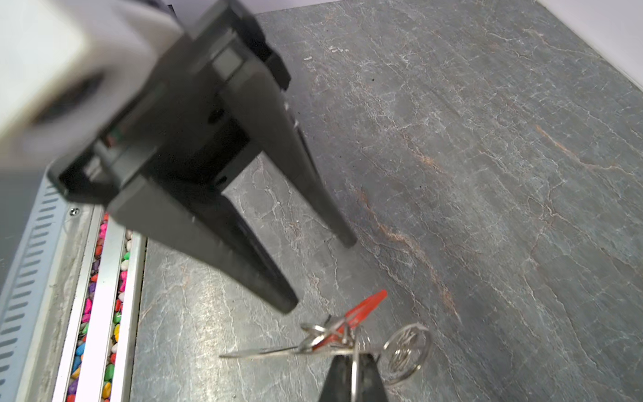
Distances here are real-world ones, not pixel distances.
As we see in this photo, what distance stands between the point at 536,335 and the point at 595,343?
5.2 cm

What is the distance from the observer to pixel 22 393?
0.297 metres

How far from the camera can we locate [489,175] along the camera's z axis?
0.365 m

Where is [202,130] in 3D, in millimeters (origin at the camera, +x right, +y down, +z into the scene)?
(-49, -28, 134)

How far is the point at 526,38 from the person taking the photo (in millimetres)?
506

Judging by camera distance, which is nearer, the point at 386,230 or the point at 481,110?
the point at 386,230

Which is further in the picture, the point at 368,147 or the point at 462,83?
the point at 462,83

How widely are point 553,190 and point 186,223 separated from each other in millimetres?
398

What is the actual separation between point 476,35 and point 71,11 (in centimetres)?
61.7

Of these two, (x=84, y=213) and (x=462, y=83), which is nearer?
(x=84, y=213)

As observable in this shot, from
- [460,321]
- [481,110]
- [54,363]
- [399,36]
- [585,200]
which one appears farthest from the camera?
[399,36]

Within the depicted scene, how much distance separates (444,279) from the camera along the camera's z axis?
12.00 inches

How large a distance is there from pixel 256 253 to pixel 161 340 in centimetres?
21.6

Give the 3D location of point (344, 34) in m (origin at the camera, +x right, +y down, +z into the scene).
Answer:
(0.044, -0.283, 0.551)

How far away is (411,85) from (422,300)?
309mm

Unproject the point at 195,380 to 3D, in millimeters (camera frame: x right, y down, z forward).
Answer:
(-108, 147, 283)

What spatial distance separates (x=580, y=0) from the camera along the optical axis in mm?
507

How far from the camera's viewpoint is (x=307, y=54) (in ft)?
1.723

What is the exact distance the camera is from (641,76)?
43.0cm

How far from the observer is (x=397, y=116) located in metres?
0.430

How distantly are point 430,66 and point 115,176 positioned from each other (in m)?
0.482

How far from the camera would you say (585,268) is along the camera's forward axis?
0.294 meters

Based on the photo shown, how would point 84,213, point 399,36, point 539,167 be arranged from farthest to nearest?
point 399,36, point 84,213, point 539,167
